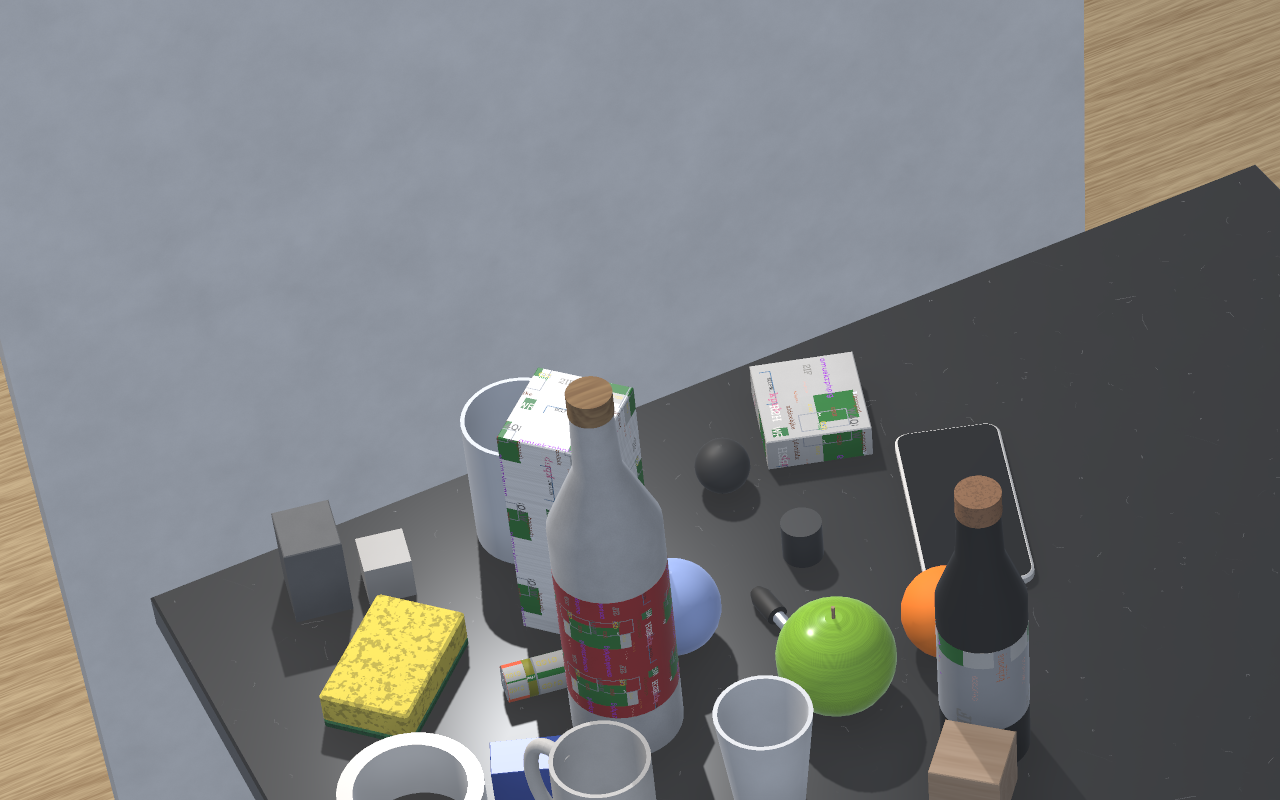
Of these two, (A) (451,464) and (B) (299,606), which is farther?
(A) (451,464)

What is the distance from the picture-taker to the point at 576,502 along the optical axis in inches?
99.35

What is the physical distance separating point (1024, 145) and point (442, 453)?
0.556 m

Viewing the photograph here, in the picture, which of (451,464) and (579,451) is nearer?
(579,451)

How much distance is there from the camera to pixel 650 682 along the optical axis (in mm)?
2617

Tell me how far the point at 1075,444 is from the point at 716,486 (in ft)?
0.856

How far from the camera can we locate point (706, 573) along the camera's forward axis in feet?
8.874

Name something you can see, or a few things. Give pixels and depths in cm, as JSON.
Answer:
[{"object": "plug", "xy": [769, 606], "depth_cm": 273.1}]

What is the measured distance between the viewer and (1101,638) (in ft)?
8.871

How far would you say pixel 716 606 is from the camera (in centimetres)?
269.6

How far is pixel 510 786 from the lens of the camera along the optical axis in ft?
8.602

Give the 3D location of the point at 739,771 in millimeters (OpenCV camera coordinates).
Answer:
(64, 240, 2562)

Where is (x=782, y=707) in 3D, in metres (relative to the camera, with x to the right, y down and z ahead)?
(0.093, 0.201, 2.591)

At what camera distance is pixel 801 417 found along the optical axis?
9.339 feet

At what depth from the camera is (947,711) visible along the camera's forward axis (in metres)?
2.603

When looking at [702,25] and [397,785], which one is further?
[702,25]

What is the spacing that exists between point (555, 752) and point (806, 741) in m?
0.165

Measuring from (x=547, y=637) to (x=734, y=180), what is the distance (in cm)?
59.1
